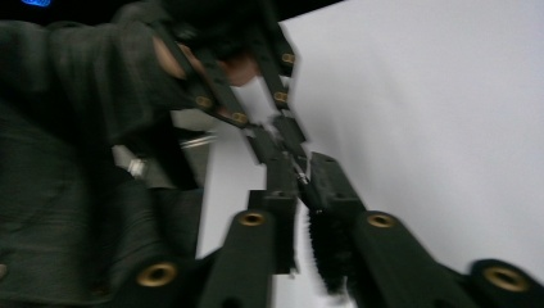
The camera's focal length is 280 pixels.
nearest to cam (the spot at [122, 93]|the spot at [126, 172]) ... the spot at [122, 93]
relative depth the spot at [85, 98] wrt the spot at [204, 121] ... -117 cm
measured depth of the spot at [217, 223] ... 26 cm
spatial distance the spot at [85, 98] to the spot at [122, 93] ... 5 cm
